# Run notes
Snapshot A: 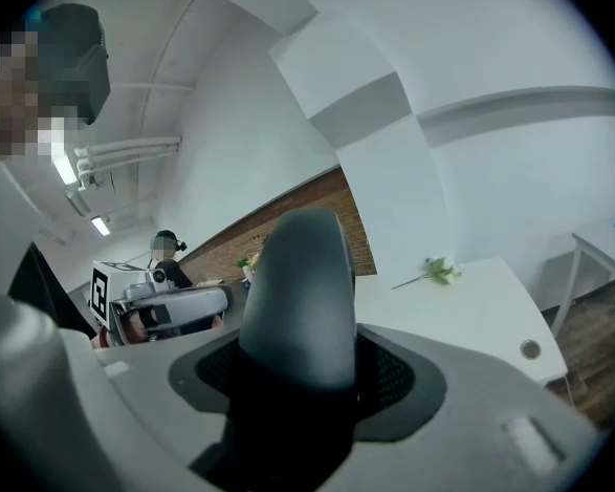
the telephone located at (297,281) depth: 0.09 m
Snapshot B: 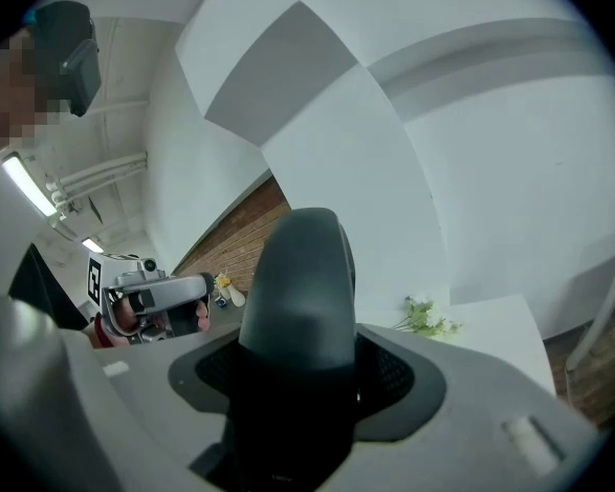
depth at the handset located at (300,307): 0.08 m
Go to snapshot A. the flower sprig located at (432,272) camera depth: 0.56 m
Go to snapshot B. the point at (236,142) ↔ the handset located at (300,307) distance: 0.70 m
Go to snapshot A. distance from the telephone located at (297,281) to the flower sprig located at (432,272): 0.71 m
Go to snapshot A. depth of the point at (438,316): 0.39 m
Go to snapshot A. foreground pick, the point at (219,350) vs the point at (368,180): The point at (219,350)
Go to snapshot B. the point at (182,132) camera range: 0.69 m
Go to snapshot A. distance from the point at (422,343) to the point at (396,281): 0.73 m
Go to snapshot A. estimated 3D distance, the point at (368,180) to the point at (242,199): 0.92 m
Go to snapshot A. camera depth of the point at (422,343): 0.07 m
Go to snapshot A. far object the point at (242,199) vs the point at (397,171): The point at (242,199)
